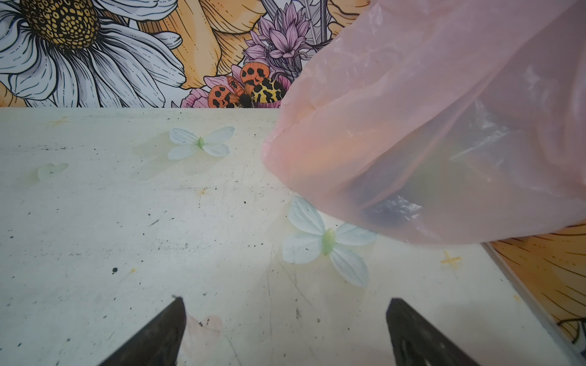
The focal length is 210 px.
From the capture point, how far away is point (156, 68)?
359 mm

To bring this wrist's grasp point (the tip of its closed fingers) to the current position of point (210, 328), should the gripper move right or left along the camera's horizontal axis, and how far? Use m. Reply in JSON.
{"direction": "left", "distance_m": 0.059}

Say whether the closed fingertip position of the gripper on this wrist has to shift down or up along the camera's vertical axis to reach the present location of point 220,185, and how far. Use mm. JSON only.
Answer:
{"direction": "up", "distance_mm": 61}

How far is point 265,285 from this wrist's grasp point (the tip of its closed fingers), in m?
0.096

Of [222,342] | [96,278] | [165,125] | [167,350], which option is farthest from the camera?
[165,125]

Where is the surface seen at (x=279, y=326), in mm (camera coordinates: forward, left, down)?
(164, 6, 99)

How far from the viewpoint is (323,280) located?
0.189 metres

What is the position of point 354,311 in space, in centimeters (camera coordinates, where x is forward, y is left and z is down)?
(17.3, -5.7, 9.3)

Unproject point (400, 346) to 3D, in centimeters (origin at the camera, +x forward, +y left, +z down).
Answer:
(8.3, -4.6, 5.8)

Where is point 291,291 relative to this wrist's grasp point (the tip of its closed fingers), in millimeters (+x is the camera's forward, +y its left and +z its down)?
(88, -5, 30)

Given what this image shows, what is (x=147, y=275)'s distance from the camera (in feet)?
0.608

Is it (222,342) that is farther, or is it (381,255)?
(381,255)

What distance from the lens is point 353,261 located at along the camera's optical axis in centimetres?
20.3

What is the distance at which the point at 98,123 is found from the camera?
1.137 feet

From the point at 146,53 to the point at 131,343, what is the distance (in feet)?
1.395

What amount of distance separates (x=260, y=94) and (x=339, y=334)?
391 millimetres

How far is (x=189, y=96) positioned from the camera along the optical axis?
0.397 m

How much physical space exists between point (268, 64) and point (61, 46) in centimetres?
32.4

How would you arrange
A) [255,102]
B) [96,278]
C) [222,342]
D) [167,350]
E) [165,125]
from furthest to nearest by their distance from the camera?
[255,102] → [165,125] → [96,278] → [222,342] → [167,350]

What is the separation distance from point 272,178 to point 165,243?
0.460 feet

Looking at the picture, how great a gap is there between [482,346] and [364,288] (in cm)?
9.3

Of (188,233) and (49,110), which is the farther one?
(49,110)

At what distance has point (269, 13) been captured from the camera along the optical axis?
324 millimetres

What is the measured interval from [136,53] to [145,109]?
0.084 meters

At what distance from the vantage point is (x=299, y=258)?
0.663 feet

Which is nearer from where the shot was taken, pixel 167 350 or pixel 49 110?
pixel 167 350

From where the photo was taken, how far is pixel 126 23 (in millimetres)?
315
